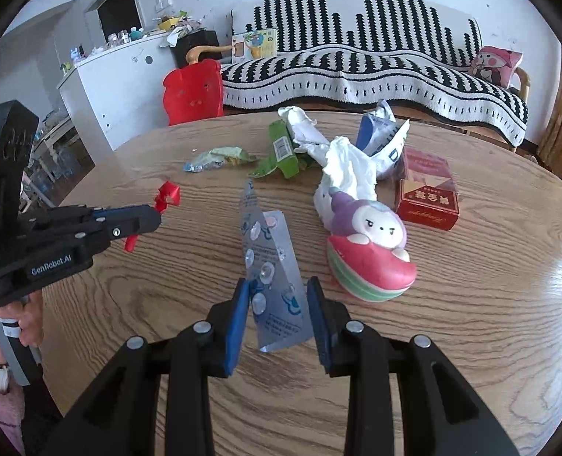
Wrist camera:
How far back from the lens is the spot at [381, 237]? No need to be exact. 118 mm.
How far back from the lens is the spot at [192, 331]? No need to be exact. 71 mm.
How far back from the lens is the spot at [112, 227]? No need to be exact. 115 mm.
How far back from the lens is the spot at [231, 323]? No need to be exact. 79 mm.
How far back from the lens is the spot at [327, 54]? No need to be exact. 724 mm.
